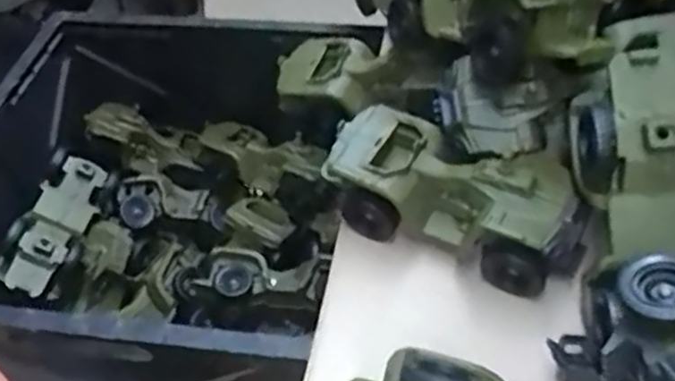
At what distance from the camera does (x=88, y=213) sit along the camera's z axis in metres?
0.837

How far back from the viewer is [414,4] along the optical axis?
546mm

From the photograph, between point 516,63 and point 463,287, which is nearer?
point 516,63

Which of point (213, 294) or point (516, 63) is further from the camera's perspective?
point (213, 294)

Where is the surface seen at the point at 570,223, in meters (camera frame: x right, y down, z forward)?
(0.155, 0.022, 0.478)

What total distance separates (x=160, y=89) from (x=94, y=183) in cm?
15.2

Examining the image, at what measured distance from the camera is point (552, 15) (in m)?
0.441

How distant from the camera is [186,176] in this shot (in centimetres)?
93.7

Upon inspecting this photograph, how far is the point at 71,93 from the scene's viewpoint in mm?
904

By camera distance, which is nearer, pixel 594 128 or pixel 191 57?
pixel 594 128

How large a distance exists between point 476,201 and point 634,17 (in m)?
0.175

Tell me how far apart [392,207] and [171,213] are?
0.467 meters

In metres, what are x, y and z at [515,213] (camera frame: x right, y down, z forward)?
(0.118, 0.015, 0.477)

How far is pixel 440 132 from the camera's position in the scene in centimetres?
54.3

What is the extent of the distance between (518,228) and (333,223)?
1.255ft

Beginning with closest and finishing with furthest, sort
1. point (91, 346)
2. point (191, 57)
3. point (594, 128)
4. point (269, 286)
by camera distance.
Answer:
point (594, 128) < point (91, 346) < point (269, 286) < point (191, 57)

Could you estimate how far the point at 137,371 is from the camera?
63.7cm

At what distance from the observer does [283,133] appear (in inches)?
35.09

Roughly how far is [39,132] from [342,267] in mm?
506

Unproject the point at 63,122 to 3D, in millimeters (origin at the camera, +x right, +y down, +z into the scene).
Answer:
(-347, -86, 896)

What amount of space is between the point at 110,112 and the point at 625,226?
668 millimetres

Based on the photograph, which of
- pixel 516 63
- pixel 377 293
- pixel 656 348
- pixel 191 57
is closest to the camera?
pixel 656 348

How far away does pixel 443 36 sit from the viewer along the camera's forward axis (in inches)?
21.06
